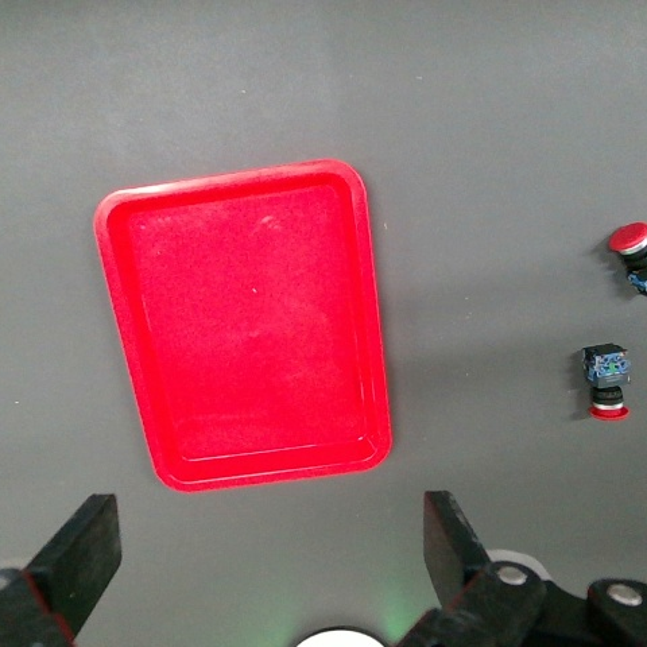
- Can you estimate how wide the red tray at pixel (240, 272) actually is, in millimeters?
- 265 millimeters
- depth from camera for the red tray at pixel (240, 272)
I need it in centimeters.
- 54.0 centimeters
